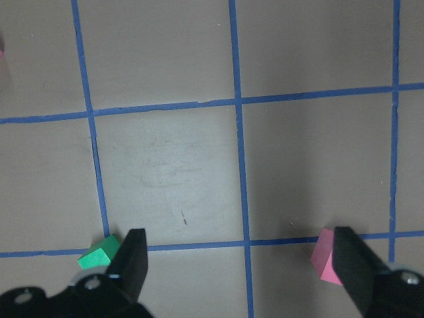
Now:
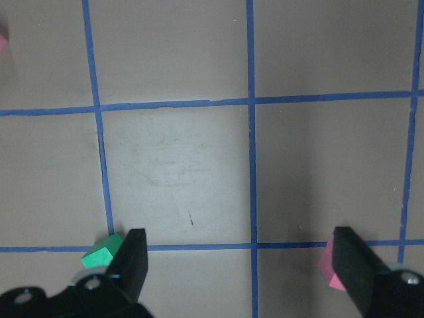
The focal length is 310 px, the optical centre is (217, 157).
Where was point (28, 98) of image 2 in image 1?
[24, 106]
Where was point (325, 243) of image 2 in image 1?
[317, 238]
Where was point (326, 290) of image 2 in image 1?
[320, 285]
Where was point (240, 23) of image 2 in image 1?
[224, 27]
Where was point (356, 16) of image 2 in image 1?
[334, 16]
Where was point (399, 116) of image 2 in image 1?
[381, 110]
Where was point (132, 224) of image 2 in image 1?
[127, 225]
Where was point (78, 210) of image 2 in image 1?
[74, 213]
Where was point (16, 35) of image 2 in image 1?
[11, 46]
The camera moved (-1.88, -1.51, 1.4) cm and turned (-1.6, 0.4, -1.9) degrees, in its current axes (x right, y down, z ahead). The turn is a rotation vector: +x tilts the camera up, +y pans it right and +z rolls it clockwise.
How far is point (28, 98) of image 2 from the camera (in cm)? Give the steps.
In image 1: (24, 106)
Lens distortion: small
Corrected for the turn = (24, 106) rotated by (1.6, -0.4, 1.9) degrees = (22, 90)
Parallax in y = 90 - 98 = -8 px, too small to triangulate
Depth by eye ≈ 48.7 cm
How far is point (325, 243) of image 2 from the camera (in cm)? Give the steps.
In image 1: (317, 238)
Lens distortion: small
Corrected for the turn = (317, 238) rotated by (1.6, -0.4, 1.9) degrees = (311, 232)
Parallax in x = 311 - 325 = -14 px
Pixels from centre = 311 - 217 = 94 px
Depth = (focal length × move right - pixels from centre × move ahead) / parallax = (310 × (-1.88) - 94 × 1.4) / (-14) = (-582.8 - 131.6) / (-14) = -714.4 / (-14) = 51.0 cm
